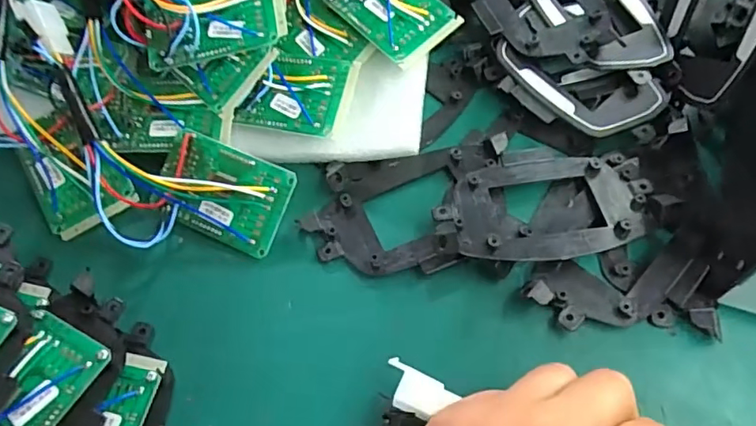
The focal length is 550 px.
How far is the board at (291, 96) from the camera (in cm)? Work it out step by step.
Opposite edges: (234, 120), (355, 66)
Physical size ≈ 7.8 cm
Apparent size = √((355 − 234)² + (120 − 66)²) = 133 px
Distance from the camera = focal length × physical size / apparent size = 550 × 7.8 / 133 = 32.3 cm
